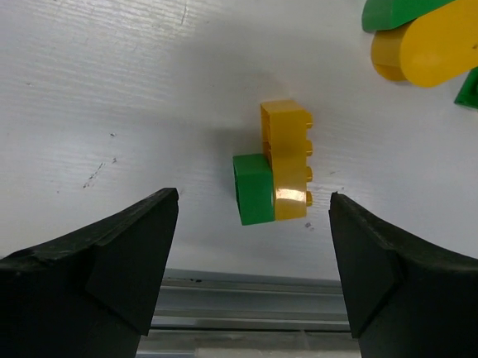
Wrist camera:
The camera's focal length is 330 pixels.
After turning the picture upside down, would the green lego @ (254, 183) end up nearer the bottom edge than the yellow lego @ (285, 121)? no
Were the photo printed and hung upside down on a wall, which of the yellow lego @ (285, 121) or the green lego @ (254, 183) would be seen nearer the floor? the yellow lego
